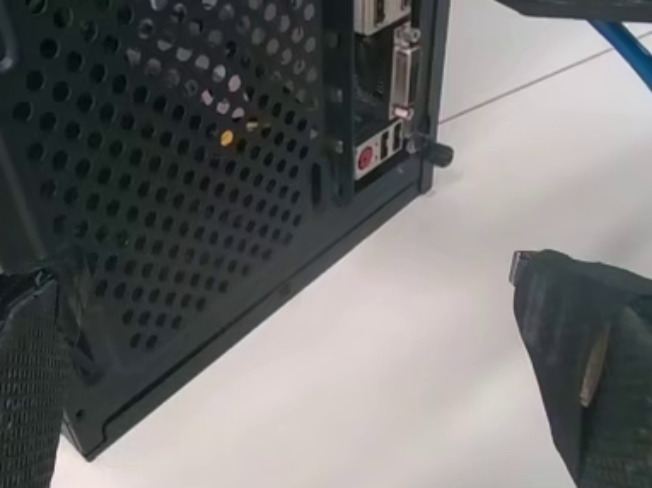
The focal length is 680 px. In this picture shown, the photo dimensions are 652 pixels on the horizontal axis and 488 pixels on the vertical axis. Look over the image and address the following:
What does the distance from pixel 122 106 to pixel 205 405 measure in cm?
11.5

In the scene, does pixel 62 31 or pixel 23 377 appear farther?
pixel 62 31

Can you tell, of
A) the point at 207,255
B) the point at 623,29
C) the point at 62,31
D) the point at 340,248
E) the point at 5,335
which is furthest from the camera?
the point at 340,248

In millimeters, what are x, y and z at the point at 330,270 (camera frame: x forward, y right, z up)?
(282, 1, -11)

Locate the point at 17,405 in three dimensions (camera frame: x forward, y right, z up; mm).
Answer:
(74, -35, -19)

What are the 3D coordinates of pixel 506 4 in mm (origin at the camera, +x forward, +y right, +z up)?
(180, 47, 63)

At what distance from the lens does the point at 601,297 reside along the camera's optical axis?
0.082 meters

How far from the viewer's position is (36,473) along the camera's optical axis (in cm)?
8.1

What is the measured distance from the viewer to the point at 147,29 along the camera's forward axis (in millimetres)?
161

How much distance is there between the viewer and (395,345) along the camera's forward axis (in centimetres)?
25.5

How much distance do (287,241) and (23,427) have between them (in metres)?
0.175

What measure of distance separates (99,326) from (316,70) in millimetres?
106

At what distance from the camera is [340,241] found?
0.279 m

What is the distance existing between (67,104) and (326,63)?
9.7cm

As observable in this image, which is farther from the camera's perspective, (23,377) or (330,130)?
(330,130)

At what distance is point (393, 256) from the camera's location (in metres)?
0.290

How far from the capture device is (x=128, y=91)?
0.535 feet

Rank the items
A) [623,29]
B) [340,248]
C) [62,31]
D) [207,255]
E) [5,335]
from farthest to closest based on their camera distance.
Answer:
1. [340,248]
2. [207,255]
3. [623,29]
4. [62,31]
5. [5,335]

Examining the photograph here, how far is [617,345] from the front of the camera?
0.079m

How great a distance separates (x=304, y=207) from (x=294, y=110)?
1.67 inches

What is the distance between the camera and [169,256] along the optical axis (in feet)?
0.663

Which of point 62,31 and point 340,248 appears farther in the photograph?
point 340,248

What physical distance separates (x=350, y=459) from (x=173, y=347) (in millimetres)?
68
